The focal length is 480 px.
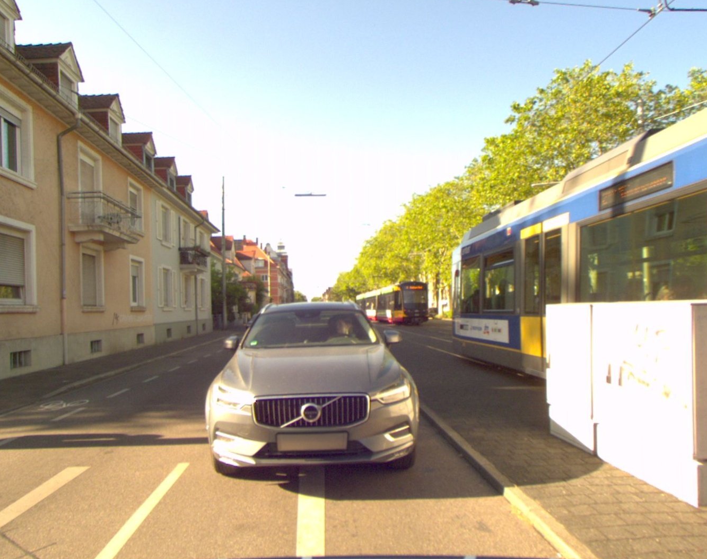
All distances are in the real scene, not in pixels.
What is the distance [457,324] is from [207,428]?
8985 mm

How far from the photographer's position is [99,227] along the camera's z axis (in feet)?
45.4

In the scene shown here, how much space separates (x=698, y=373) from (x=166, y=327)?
22.8m

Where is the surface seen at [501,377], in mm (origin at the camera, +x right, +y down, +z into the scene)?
(3049, 2113, 10483)

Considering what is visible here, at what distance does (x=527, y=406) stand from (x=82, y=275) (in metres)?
13.7

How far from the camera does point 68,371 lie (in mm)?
12487

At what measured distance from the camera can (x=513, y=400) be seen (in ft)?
26.2

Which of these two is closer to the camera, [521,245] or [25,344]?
[521,245]

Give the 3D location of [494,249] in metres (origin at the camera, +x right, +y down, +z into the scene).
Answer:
(2.67, -0.55, 9.82)

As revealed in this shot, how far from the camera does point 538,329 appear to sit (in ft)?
25.8

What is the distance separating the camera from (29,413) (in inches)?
315

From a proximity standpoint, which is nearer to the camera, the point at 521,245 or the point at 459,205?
the point at 521,245

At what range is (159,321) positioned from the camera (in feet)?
72.3

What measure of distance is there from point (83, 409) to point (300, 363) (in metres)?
5.69

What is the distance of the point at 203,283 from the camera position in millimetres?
32172

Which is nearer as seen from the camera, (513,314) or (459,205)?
(513,314)

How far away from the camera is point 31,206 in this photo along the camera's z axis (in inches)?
468

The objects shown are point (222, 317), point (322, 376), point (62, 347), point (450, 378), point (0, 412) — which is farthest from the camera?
point (222, 317)

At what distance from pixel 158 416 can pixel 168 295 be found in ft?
58.7

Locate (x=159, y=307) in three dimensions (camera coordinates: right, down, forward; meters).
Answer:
(-9.32, 1.32, 21.99)

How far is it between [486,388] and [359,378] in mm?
5444

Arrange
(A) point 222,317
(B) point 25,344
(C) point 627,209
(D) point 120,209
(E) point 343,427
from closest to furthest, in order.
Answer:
1. (E) point 343,427
2. (C) point 627,209
3. (B) point 25,344
4. (D) point 120,209
5. (A) point 222,317

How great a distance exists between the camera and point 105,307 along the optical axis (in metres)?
16.1
